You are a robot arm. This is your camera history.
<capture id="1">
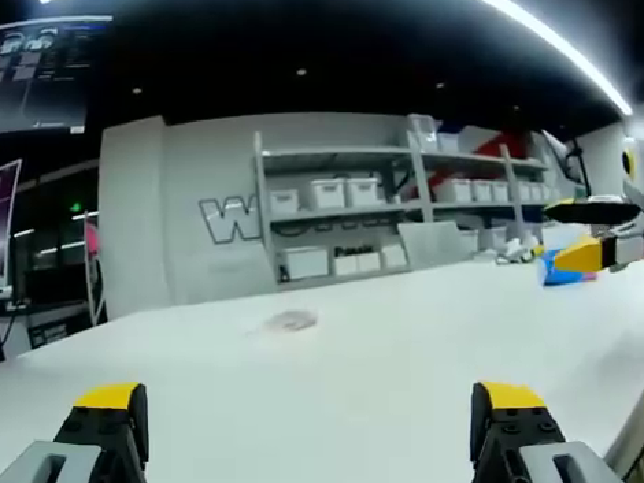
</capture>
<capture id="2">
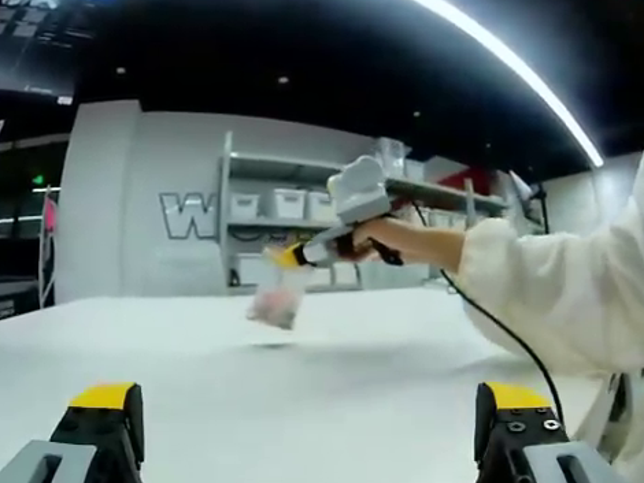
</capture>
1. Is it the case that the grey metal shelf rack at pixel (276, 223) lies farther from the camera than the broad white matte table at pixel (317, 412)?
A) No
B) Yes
B
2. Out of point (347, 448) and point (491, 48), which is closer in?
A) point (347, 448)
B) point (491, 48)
A
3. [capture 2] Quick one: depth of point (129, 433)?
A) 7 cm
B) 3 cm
A
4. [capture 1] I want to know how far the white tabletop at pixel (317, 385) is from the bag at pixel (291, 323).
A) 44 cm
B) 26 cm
B
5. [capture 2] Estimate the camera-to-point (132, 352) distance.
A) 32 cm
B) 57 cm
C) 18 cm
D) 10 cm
A
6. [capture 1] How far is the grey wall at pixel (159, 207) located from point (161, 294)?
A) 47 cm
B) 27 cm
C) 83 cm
C
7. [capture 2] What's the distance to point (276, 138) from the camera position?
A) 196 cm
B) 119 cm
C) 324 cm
C
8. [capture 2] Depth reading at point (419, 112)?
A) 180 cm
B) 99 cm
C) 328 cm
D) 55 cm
C
